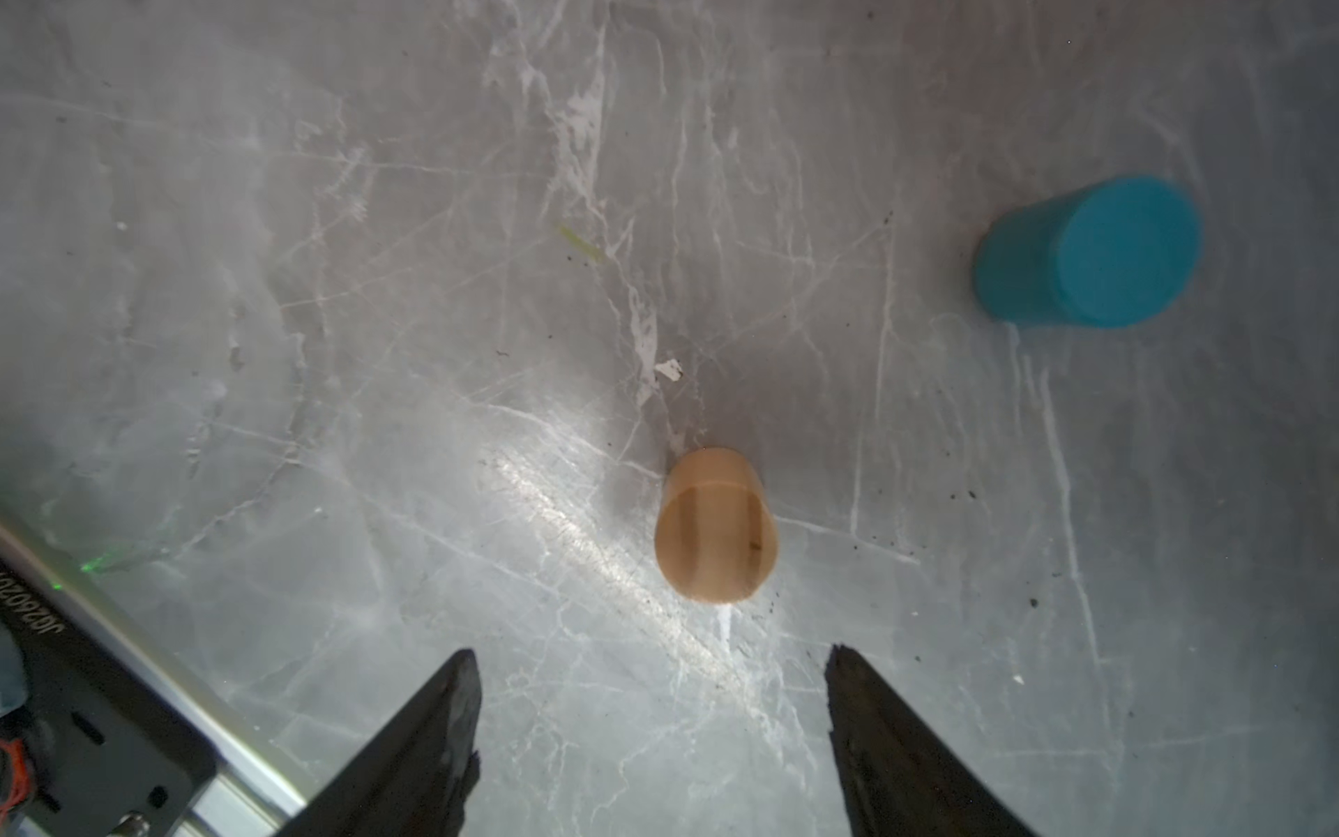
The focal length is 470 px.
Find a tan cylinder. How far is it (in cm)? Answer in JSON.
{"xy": [713, 527], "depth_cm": 11.3}
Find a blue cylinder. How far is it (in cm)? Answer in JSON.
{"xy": [1090, 257], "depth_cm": 9.6}
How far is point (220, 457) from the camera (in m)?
0.160
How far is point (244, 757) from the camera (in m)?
0.178
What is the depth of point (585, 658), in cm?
15.6
